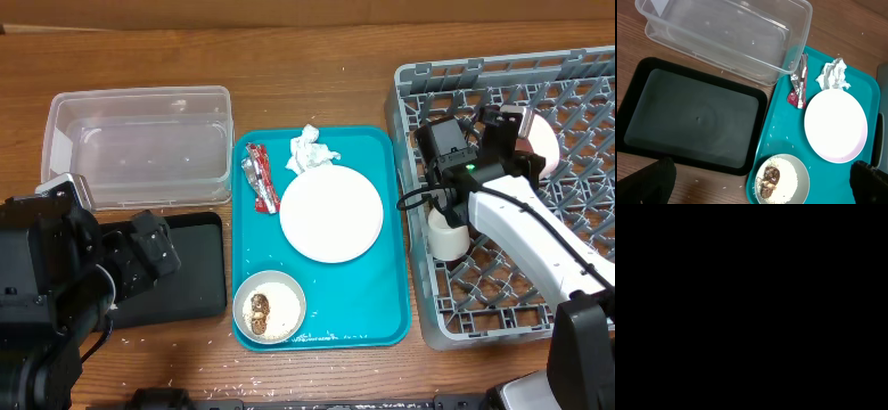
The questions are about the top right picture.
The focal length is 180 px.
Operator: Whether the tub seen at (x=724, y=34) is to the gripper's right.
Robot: no
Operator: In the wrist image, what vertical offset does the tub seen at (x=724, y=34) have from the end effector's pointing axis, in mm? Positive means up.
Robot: 24
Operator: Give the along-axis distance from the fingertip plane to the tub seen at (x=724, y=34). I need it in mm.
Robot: 407
